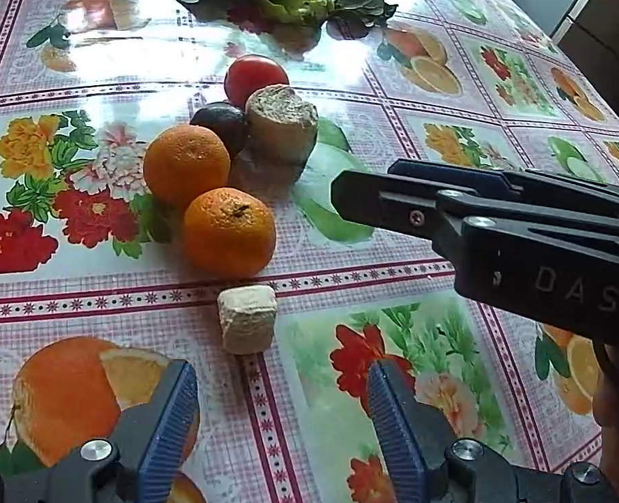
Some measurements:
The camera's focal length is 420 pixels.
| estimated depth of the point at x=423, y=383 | 6.5 inches |
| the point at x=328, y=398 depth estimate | 5.9 inches |
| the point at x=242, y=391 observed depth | 5.5 inches |
